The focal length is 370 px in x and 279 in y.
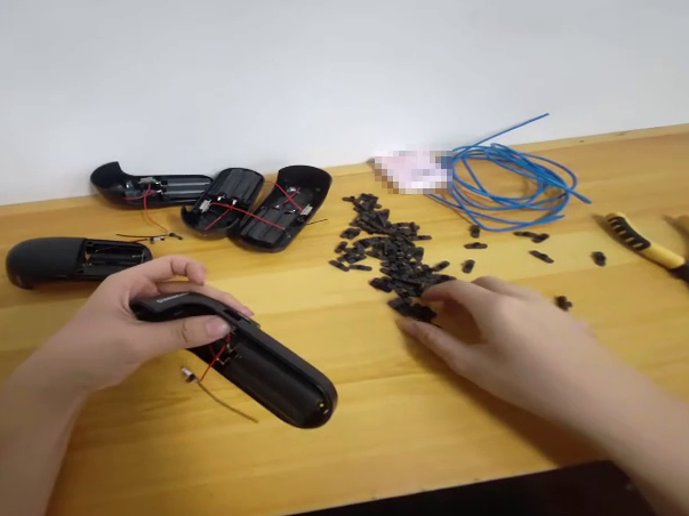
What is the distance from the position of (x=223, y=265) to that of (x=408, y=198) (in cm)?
23.8

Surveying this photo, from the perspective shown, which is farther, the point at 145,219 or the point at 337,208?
the point at 337,208

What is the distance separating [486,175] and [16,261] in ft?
1.759

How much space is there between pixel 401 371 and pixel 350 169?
0.311 metres

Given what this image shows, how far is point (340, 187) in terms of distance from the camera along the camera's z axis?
0.455 meters

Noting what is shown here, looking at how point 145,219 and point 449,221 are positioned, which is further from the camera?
point 449,221

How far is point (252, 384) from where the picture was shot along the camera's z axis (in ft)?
0.724

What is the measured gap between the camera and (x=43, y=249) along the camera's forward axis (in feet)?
0.894

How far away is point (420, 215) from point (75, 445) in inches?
16.41

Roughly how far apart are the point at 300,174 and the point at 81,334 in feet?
0.949

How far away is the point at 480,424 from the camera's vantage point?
0.308 metres

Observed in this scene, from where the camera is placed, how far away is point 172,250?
35.0 centimetres

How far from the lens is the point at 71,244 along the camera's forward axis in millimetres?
279

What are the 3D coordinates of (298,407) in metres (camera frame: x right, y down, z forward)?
(-0.026, 0.107, 0.211)

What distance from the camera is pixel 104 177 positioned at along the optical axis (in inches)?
13.14

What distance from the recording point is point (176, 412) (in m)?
0.262

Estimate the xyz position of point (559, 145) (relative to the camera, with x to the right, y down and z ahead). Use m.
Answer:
(0.275, -0.204, 0.579)

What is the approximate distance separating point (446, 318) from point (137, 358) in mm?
264

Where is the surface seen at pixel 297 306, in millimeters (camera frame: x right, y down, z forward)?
(-43, 59, 341)

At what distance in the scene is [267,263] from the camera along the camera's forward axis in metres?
0.364
